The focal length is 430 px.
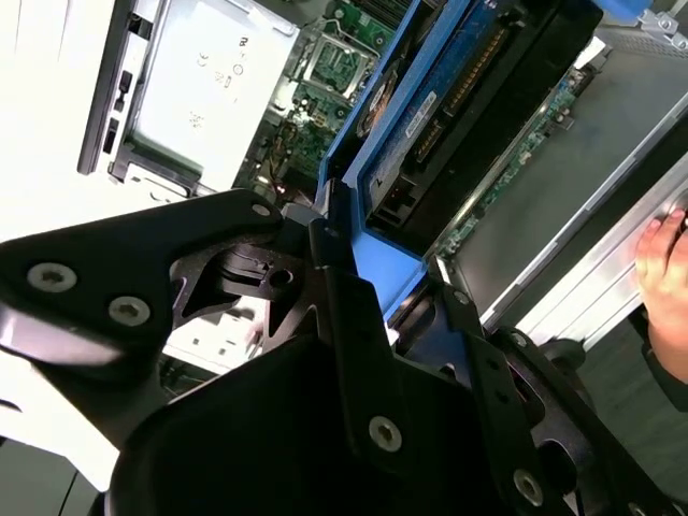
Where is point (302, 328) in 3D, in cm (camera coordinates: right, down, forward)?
(-0.9, 1.7, 9.9)

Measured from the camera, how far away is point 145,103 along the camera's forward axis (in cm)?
28.5

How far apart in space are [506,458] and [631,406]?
2244mm

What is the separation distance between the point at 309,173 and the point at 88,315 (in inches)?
15.80

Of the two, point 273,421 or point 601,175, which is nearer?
point 273,421

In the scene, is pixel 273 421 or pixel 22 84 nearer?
pixel 273 421

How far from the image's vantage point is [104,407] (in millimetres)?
64

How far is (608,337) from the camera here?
5.457 feet

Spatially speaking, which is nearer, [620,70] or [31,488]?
[620,70]

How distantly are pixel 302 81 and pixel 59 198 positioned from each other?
0.226 m

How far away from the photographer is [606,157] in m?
0.318

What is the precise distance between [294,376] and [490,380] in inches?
1.72

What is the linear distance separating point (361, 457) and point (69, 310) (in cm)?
5.0

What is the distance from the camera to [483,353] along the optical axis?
0.330 ft

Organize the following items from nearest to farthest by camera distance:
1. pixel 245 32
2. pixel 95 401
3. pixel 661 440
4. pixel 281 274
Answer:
pixel 95 401, pixel 281 274, pixel 245 32, pixel 661 440

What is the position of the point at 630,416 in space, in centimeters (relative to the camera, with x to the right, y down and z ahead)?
(128.1, 71.5, 187.1)

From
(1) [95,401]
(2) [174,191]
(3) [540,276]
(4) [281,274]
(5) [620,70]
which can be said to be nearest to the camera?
(1) [95,401]

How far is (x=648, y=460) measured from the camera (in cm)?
202.4

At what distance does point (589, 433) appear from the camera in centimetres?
9.6

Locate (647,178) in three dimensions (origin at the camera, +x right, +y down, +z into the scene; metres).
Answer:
(0.211, -0.053, 0.291)

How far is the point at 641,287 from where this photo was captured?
52.4cm

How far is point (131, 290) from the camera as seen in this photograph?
0.073 m
